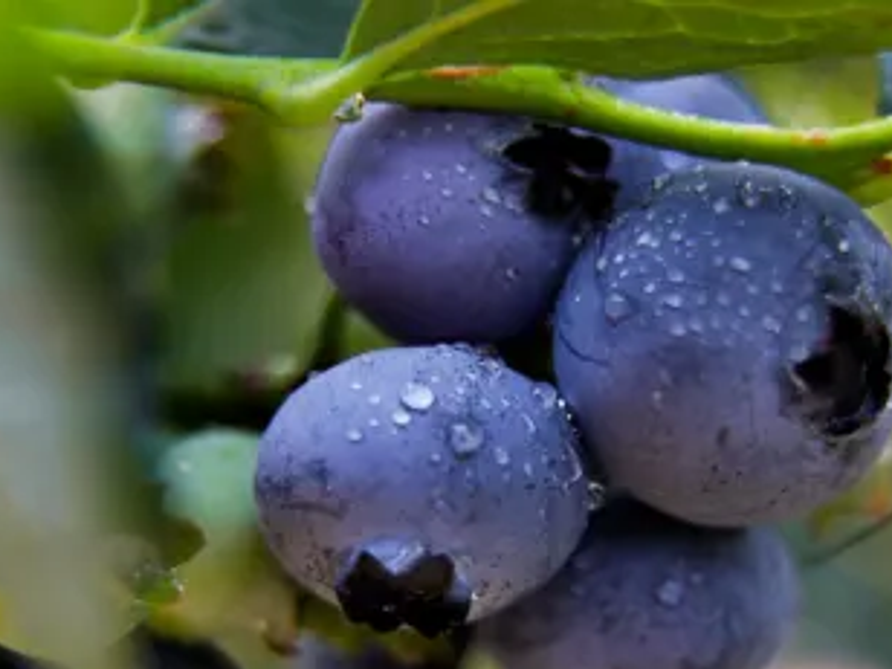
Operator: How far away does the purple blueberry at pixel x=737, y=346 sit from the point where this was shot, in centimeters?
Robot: 12.2 cm
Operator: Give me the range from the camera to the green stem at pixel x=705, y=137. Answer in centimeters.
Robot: 12.4 cm
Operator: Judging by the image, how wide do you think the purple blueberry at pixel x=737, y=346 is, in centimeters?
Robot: 1.5 cm
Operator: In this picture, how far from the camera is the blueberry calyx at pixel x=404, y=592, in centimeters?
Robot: 11.8 cm
